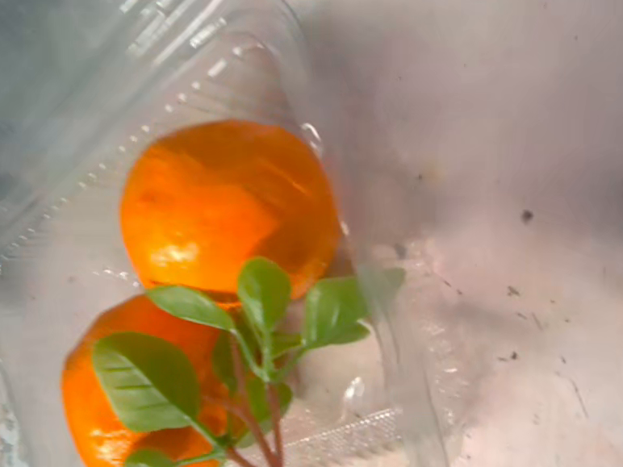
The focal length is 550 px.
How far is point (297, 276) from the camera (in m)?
0.17
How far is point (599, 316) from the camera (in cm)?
15.1
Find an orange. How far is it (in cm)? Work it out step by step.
Position in the image: (230, 195)
Edges: (121, 225), (332, 199)
Apparent size = √((332 - 121)² + (225 - 199)²) = 213 px
Actual size ≈ 6.4 cm
Depth = focal length · actual size / apparent size = 550 · 6.4 / 213 = 16.5 cm
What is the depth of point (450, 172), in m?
0.17
